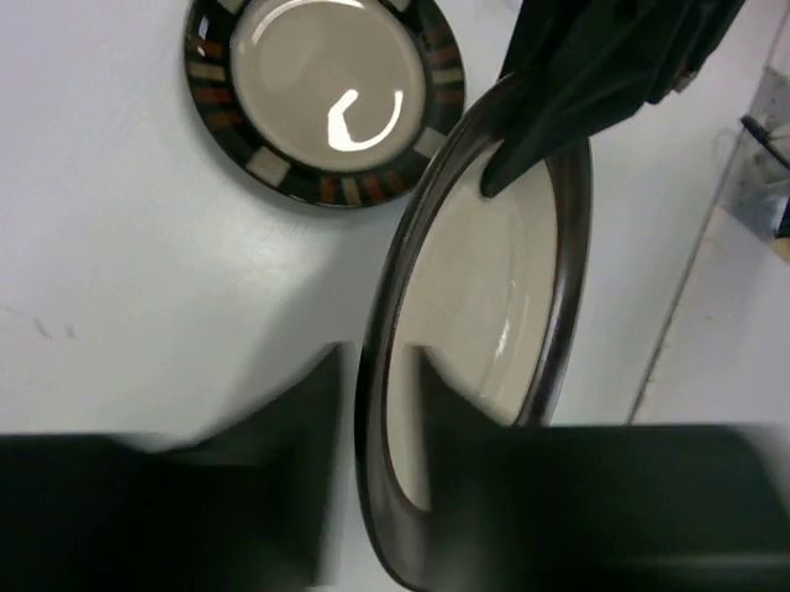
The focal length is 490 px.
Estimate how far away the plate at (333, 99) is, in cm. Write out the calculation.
True size ≈ 21.5 cm
Edges: (195, 104), (463, 104)
Size in pixels = 463 − 195 = 268 px
Distance = focal length × true size ÷ size in pixels = 490 × 21.5 ÷ 268 = 39.3 cm
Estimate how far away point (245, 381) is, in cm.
36.2
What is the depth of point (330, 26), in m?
0.40
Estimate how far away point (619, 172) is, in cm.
49.2
